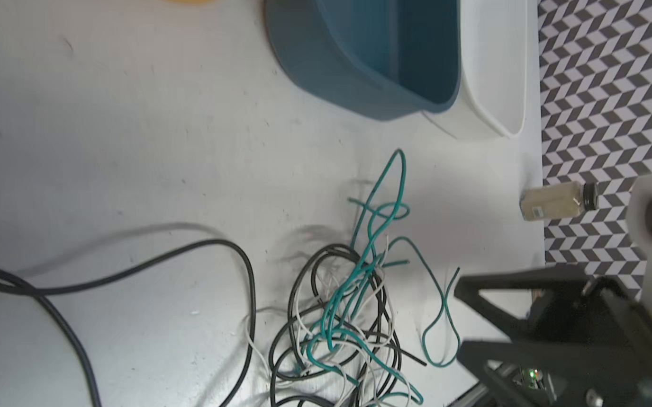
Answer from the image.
> camera to the spot at <186, 291> distance pls
Answer in cm. Use a full sentence.
Looking through the camera, the spot at <186, 291> is about 19.1 cm away.
> If I drew a straight line from the spot at <532, 190> to the spot at <412, 22>, how long would it be, in cm? Use a full sentence.
The segment joining the spot at <532, 190> and the spot at <412, 22> has a length of 40.1 cm.
> Work out how far the spot at <90, 244> is from the spot at <185, 257>. Answer in cm. Use a full sentence.
The distance separating the spot at <90, 244> and the spot at <185, 257> is roughly 4.5 cm.
> From the camera, how far is the spot at <185, 257>, in cm? Tell me briefly.
The depth of the spot at <185, 257> is 19.6 cm.
